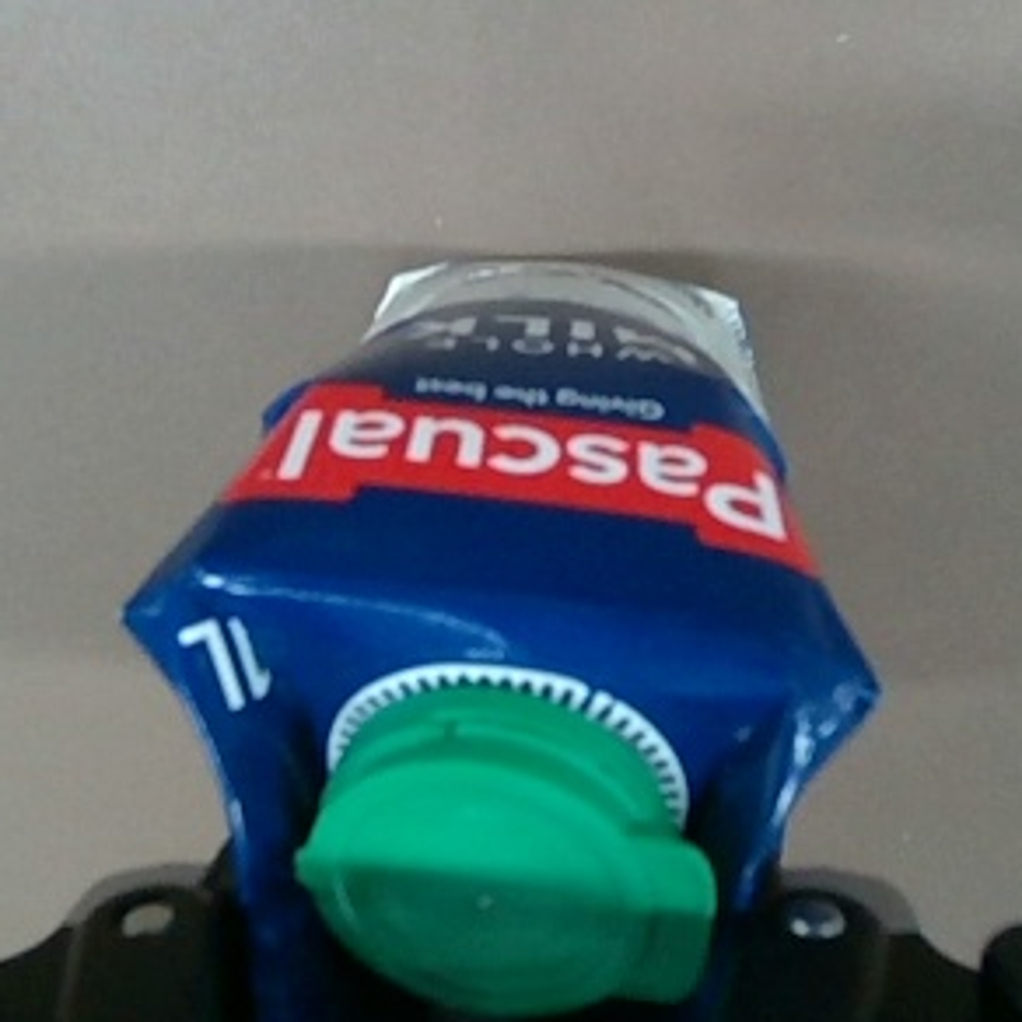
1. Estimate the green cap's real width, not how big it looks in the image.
Approximately 3 cm.
